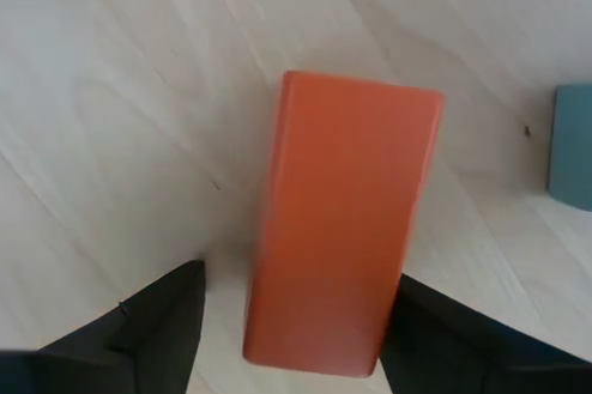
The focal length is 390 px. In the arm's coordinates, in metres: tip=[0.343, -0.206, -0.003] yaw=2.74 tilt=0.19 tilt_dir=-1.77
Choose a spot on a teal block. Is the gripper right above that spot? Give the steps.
Teal block: at (589, 180)
Where the gripper would land: (286, 277)
Offset right in the image ≈ 0.075 m
Offset up in the image ≈ 0.029 m
Image right, in the arm's axes = (cos(yaw), sin(yaw)) = (cos(2.74), sin(2.74)) = (-0.920, 0.391)
Image up, in the arm's axes = (-sin(yaw), cos(yaw)) = (-0.391, -0.920)
Move = offset right × image right + offset up × image up = 0.075 × (-0.920, 0.391) + 0.029 × (-0.391, -0.920) = (-0.080, 0.003) m
Goal = tip + move = (0.343, -0.206) + (-0.080, 0.003) = (0.263, -0.203) m
Length of the move = √((-0.080)² + 0.003²) = 0.080 m
Lined up (within 0.02 m)? 0.080 ≥ 0.02, so no
